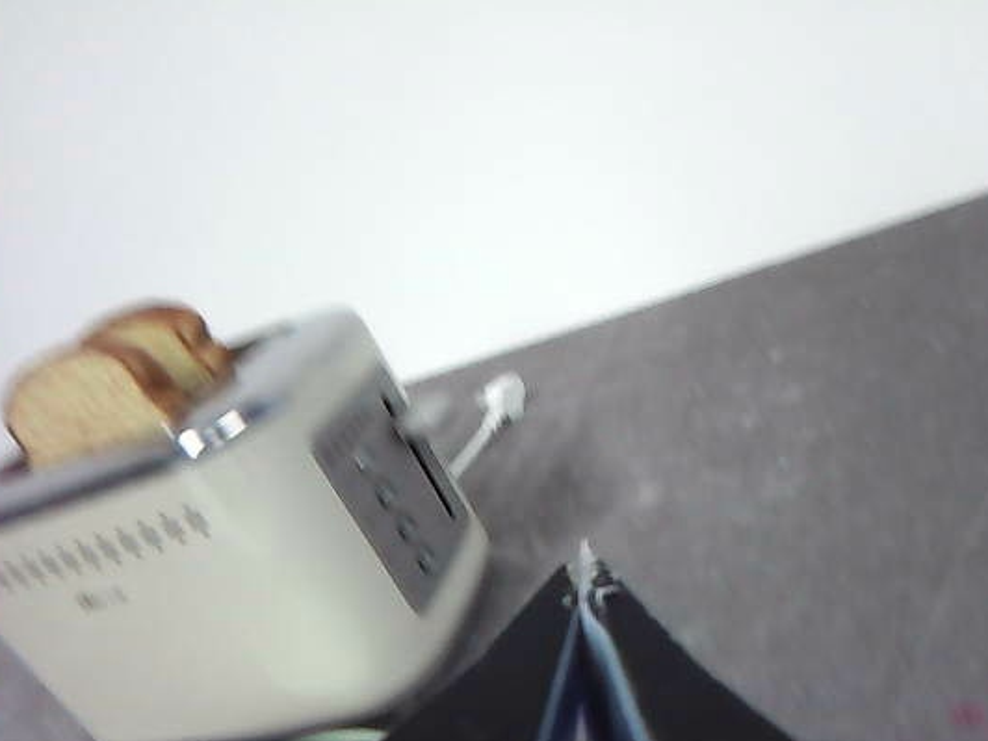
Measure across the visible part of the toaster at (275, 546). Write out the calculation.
True size: about 24.6 cm
Edges: (35, 673), (440, 459)
Apparent size = sqrt((440 - 35)^2 + (673 - 459)^2) = 458 px
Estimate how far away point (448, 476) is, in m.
0.479
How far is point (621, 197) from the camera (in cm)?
77.7
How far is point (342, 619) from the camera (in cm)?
39.6
